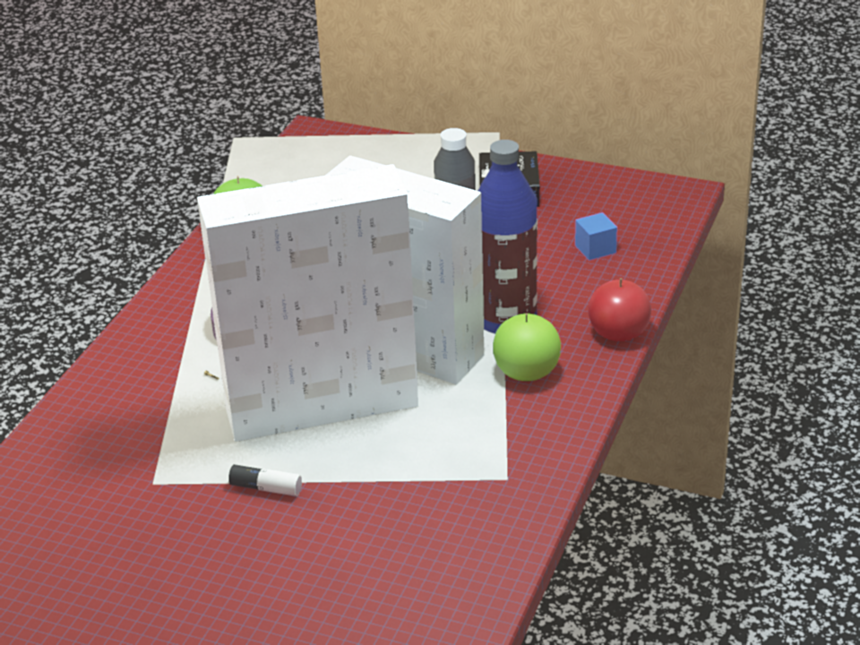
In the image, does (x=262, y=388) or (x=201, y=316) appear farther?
(x=201, y=316)

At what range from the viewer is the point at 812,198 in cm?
322.8

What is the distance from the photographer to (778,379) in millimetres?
2779

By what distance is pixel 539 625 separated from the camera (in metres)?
2.349

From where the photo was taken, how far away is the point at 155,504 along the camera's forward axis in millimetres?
1661

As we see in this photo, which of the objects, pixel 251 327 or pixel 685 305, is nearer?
pixel 251 327

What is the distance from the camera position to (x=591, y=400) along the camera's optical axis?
1.769m

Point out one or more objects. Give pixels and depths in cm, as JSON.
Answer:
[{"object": "box", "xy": [312, 300], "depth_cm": 166.0}, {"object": "bottle", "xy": [508, 239], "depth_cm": 179.5}]

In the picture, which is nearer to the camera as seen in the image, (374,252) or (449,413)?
(374,252)

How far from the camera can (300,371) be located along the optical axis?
5.594ft

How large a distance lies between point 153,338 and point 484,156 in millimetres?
498

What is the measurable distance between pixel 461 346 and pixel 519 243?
0.127m

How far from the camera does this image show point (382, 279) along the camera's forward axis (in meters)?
1.668

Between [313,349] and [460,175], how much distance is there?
1.292ft

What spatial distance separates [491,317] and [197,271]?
0.370 m

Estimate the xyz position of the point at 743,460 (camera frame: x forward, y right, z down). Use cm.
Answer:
(261.8, 48.5, 21.2)

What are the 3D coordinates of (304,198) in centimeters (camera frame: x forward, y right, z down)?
(161.8, -12.0, -11.8)

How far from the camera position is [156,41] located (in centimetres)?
387.8
